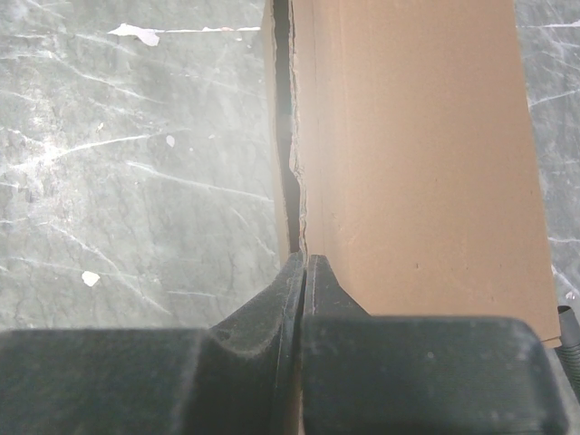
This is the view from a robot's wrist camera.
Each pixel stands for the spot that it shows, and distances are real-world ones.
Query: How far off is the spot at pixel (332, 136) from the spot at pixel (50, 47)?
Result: 21.8 cm
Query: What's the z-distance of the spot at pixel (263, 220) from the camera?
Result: 29.3 cm
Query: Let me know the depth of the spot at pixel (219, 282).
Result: 28.2 cm
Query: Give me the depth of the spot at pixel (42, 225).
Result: 26.9 cm
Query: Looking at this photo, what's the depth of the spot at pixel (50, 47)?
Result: 28.4 cm
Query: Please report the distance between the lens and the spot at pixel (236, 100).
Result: 30.1 cm
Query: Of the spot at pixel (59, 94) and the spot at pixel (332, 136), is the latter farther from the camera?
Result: no
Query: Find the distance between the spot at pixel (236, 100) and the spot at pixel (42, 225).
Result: 15.6 cm
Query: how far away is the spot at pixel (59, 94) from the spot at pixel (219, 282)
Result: 16.9 cm
